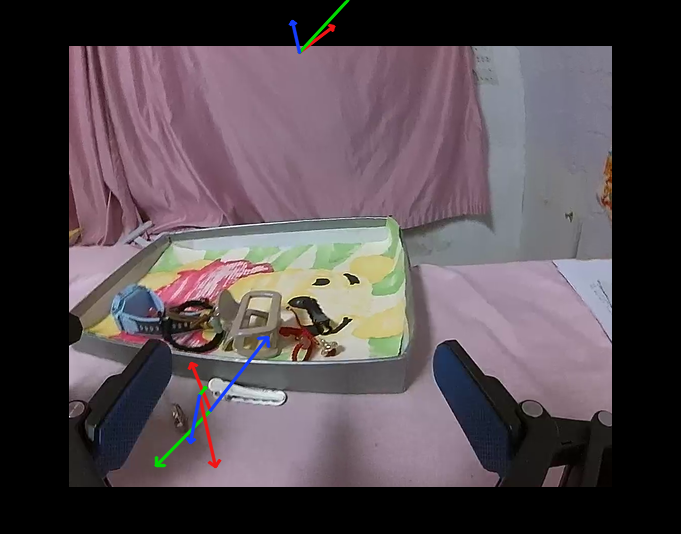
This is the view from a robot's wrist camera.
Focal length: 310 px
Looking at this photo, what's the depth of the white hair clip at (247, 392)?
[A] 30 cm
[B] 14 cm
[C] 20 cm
C
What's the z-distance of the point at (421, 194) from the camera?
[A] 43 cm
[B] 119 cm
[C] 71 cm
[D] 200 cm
B
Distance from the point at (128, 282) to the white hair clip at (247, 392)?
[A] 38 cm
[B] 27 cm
B
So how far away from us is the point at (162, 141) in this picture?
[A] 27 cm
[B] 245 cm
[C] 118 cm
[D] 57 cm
C
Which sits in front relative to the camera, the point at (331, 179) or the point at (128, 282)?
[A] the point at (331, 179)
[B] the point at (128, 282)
B
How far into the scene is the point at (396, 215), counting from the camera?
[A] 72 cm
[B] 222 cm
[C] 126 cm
C
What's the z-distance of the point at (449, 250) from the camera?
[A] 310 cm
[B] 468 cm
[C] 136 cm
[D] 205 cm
C
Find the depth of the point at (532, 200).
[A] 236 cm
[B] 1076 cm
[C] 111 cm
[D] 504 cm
C
